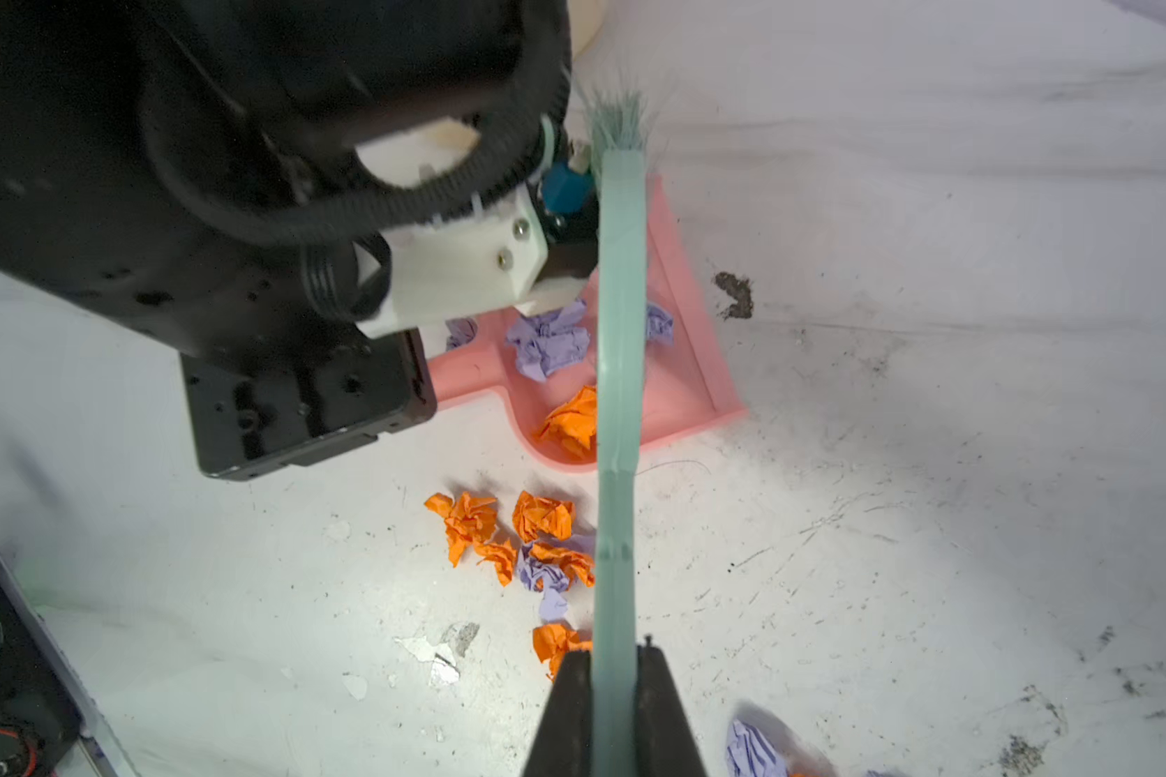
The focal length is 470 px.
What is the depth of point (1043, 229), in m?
0.27
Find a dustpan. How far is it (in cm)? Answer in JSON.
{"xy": [692, 402], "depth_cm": 27.6}
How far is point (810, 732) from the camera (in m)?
0.23
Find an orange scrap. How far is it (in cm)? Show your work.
Position in the image: (571, 423)
Opposite edges: (562, 445), (591, 386)
Apparent size = √((591 − 562)² + (445 − 386)²) = 66 px
True size ≈ 3.7 cm
Depth = focal length × true size ÷ apparent size = 470 × 3.7 ÷ 66 = 26.3 cm
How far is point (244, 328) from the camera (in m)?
0.12
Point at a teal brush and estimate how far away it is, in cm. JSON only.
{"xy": [608, 751], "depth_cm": 7.4}
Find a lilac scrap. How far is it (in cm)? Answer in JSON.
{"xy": [757, 768], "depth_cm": 22.6}
